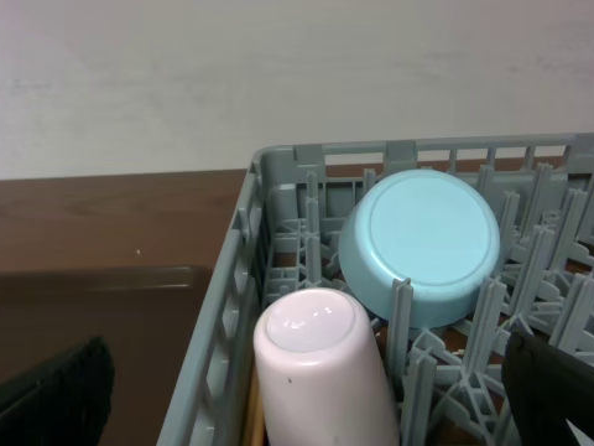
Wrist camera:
How big is the depth gap between the point at (441,104) and the point at (108,260)? [cm]
12.5

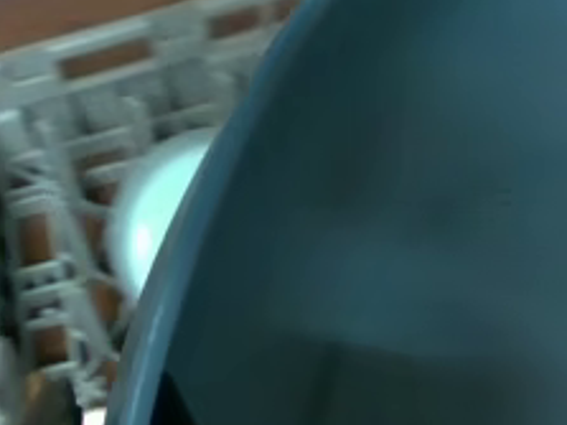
How big is the depth gap between the point at (240,54) and the point at (430,362)? [cm]
37.9

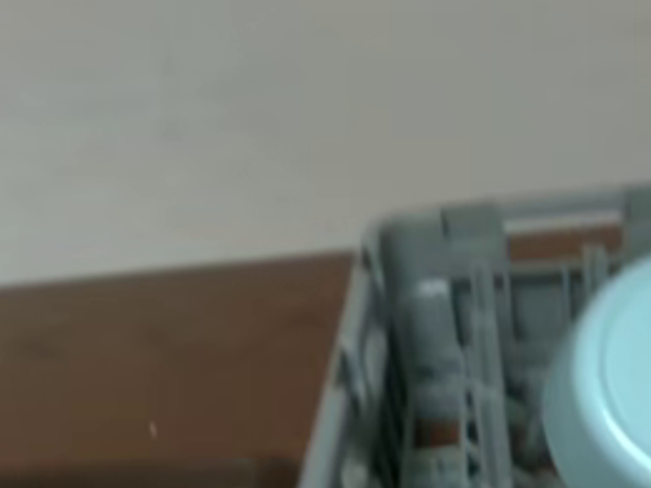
How big is the depth gap between the point at (431,103) and the point at (409,389)? [cm]
17.3

